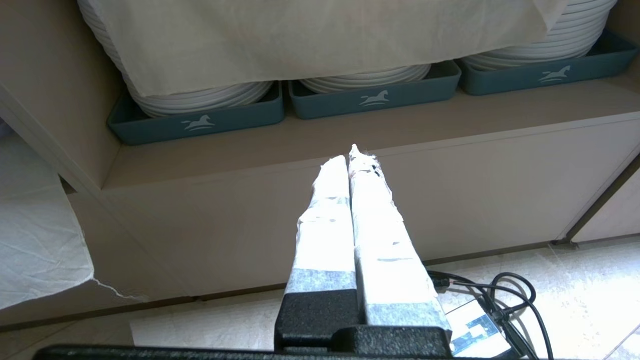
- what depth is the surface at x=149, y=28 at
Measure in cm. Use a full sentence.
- The depth of the surface at x=149, y=28 is 37.6 cm.
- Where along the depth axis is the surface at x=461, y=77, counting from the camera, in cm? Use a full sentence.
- Looking through the camera, the surface at x=461, y=77 is about 49.8 cm away.
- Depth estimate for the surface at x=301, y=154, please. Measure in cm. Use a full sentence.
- As far as I can tell, the surface at x=301, y=154 is 44.2 cm from the camera.
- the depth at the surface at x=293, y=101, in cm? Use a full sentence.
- In this image, the depth of the surface at x=293, y=101 is roughly 47.3 cm.
